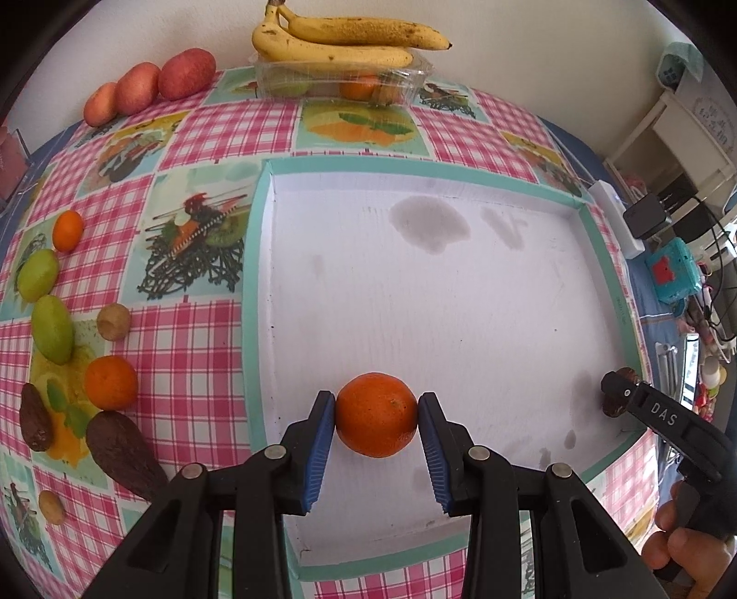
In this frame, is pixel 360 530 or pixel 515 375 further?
pixel 515 375

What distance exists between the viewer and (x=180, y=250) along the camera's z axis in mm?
151

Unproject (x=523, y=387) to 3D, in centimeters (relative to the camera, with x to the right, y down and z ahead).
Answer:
(9.8, 4.2, 16.3)

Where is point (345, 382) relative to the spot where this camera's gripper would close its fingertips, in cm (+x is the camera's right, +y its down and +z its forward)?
(-1.4, -0.4, 1.4)

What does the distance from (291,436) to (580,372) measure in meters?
0.211

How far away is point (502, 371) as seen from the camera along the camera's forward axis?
16.3 centimetres

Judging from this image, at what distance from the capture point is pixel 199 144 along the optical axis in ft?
0.576

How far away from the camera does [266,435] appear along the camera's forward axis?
112mm

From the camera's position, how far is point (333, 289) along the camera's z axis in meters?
0.158

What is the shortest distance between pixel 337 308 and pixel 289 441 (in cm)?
8.8

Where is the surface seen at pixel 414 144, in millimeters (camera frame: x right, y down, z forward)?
(36, -158, 212)

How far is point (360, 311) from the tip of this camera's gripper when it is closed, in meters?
0.050

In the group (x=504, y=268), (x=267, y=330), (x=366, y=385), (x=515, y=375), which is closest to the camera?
(x=366, y=385)

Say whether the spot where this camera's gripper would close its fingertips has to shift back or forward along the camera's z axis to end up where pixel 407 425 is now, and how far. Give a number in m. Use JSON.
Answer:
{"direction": "back", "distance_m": 0.021}

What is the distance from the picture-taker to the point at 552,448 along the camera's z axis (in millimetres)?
155

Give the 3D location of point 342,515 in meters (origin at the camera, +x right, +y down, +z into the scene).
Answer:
(-0.016, 0.100, 0.123)

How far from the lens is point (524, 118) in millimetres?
308

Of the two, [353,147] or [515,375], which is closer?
[515,375]

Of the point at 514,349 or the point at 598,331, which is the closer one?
the point at 514,349

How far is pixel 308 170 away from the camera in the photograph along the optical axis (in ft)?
0.523

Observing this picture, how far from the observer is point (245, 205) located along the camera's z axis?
0.169 meters

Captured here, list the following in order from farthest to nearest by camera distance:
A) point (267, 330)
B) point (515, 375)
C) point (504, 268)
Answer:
point (504, 268) → point (515, 375) → point (267, 330)

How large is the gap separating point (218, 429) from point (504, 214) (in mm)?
256

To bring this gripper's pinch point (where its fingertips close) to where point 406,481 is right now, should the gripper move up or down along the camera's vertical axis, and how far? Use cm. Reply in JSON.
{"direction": "down", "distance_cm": 5.0}

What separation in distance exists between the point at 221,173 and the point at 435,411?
0.215 m

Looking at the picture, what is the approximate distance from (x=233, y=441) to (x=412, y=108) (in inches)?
13.64

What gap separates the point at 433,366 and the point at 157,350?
162 millimetres
